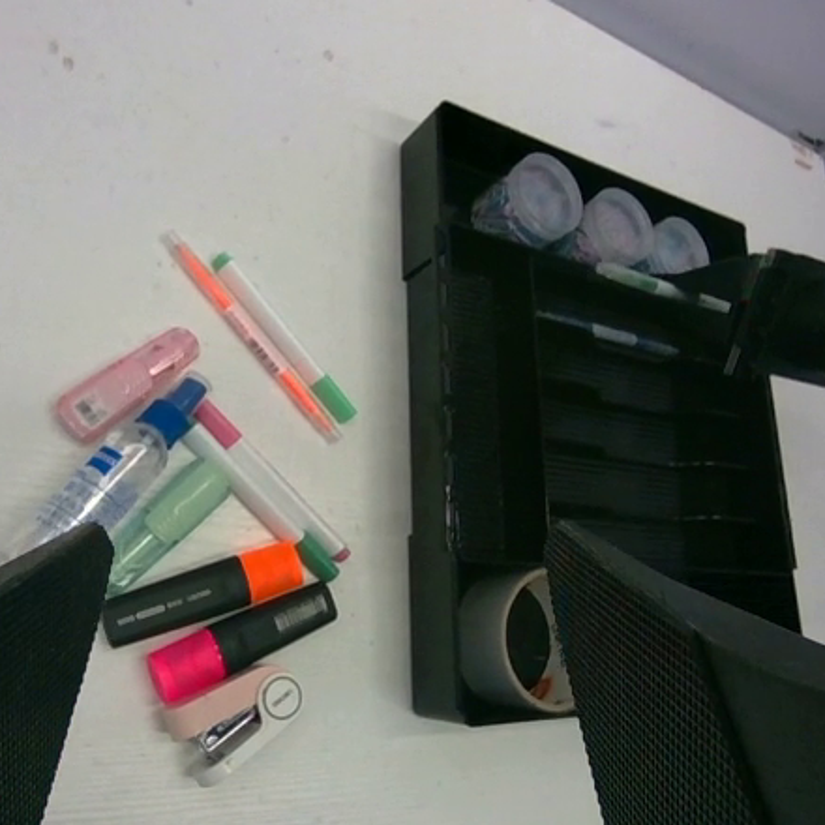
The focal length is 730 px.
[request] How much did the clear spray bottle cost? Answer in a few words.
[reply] Can't tell from the photo.
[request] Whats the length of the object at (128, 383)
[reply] 3.4 inches or so.
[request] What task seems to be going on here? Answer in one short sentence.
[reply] Stationery is being sorted into a black organizer.
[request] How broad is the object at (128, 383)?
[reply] 1.1 inches, roughly.
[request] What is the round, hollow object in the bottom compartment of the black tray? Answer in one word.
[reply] Tape
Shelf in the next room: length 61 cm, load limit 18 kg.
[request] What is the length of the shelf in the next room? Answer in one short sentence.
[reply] The shelf in the next room is 61 cm long.
